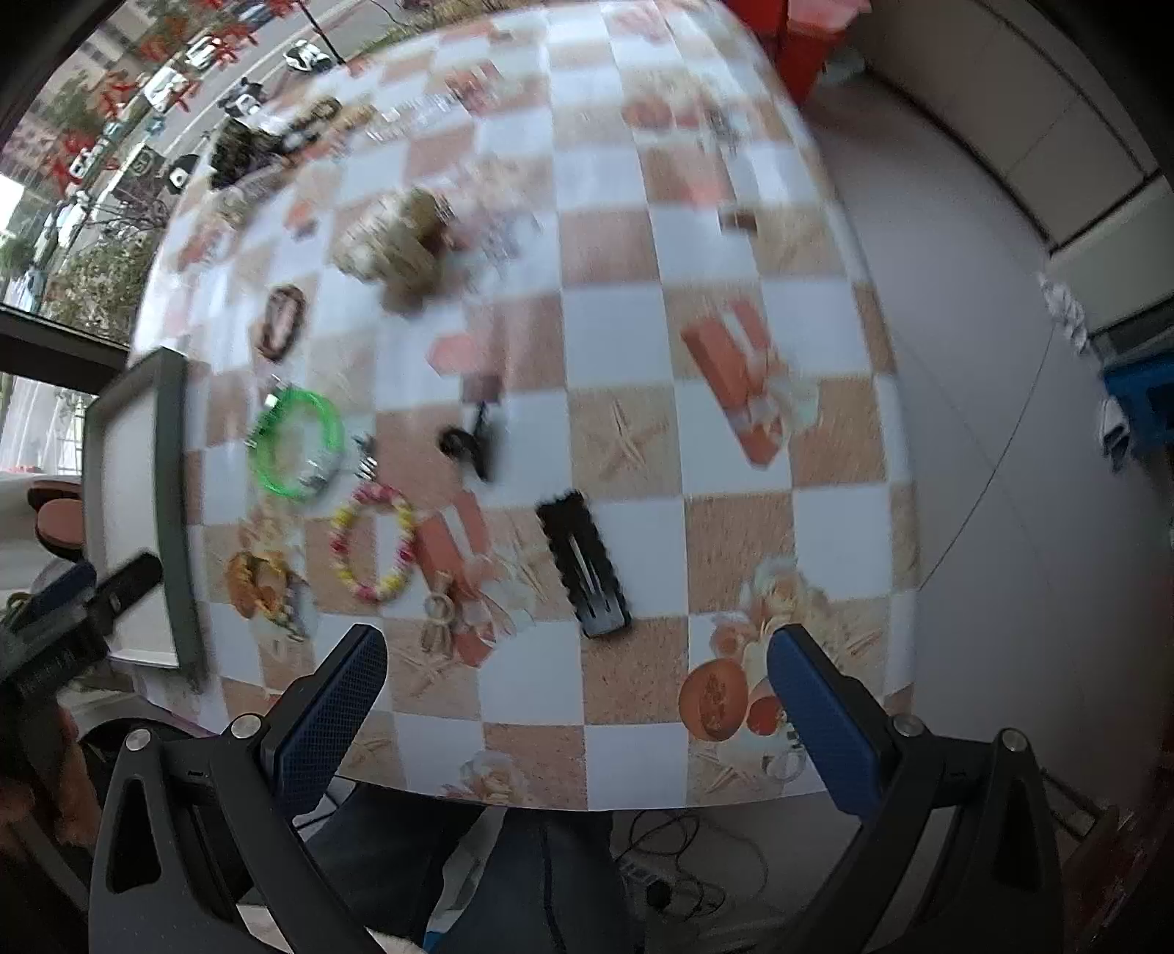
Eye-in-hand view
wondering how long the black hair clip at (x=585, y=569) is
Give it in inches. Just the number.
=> 3.3
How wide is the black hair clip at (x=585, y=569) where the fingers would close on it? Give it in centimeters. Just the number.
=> 2.9
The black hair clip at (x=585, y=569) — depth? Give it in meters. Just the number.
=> 0.251
